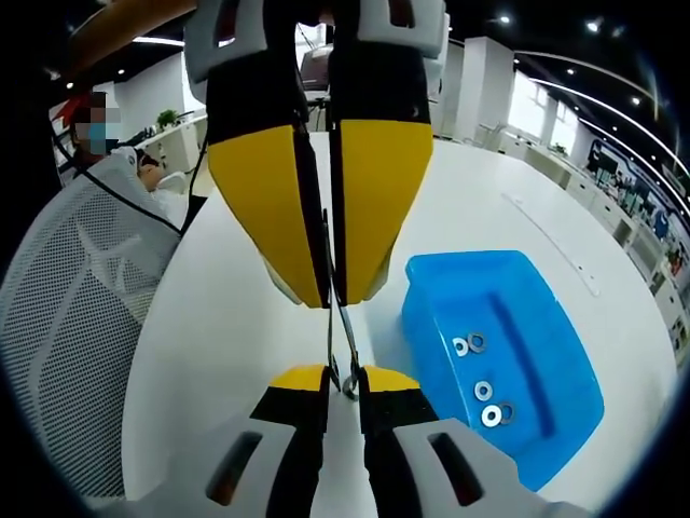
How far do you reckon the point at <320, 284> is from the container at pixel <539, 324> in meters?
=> 0.185
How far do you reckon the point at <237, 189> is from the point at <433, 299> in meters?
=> 0.166
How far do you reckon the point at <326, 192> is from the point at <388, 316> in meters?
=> 0.222
